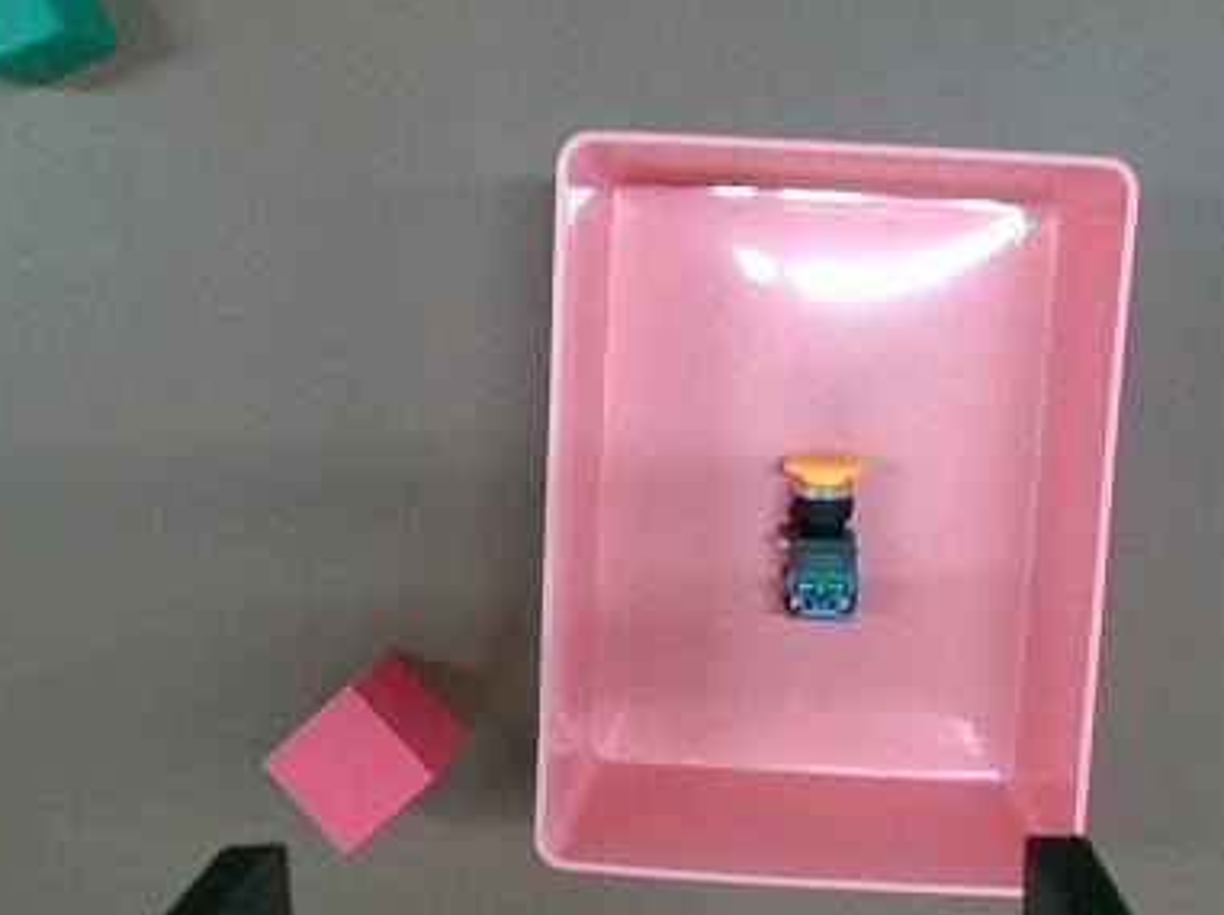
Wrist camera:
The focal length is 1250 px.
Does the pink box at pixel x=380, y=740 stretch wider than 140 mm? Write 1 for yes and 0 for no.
0
